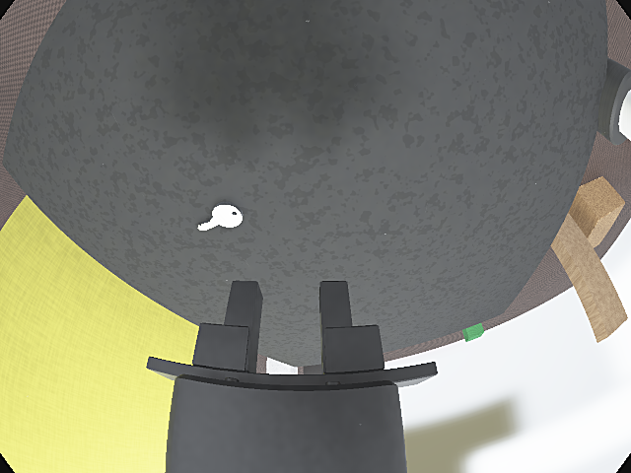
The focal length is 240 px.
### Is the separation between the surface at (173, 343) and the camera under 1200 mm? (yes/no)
Yes

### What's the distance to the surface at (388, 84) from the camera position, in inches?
Roughly 4 in

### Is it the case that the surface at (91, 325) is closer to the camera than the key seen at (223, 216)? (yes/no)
No

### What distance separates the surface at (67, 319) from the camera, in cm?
Roughly 29 cm

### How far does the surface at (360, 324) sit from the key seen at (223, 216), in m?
Roughly 0.28 m

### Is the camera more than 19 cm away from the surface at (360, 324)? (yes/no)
Yes

